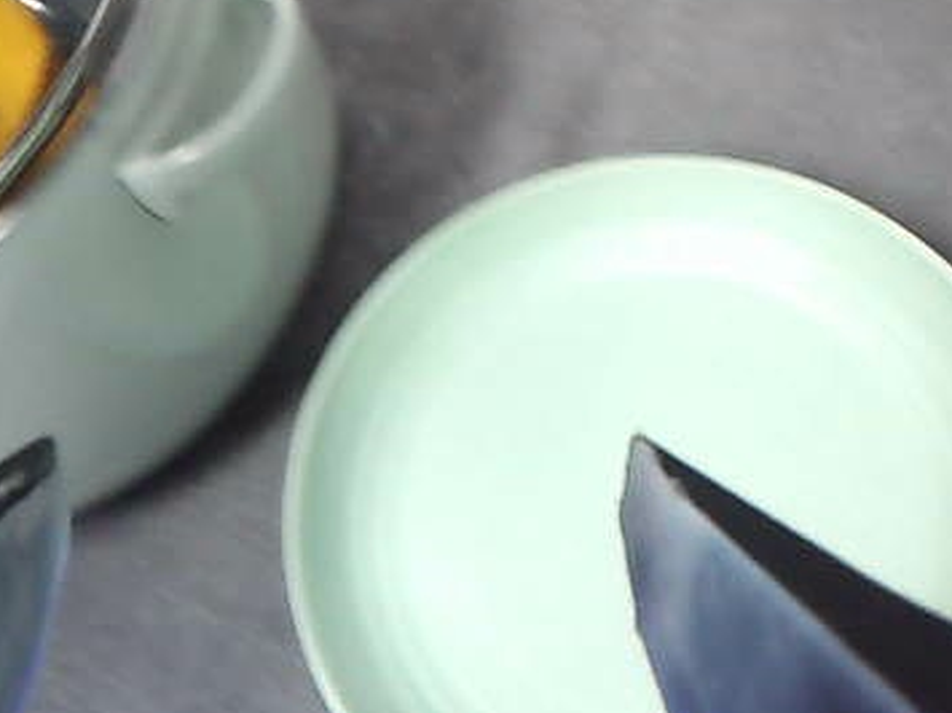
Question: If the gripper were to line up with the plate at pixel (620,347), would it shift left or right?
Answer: Right.

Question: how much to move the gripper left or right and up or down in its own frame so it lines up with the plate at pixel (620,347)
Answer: Right by 8.3 centimeters and down by 9.1 centimeters.

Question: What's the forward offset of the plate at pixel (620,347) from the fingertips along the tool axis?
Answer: About 21.1 centimeters.

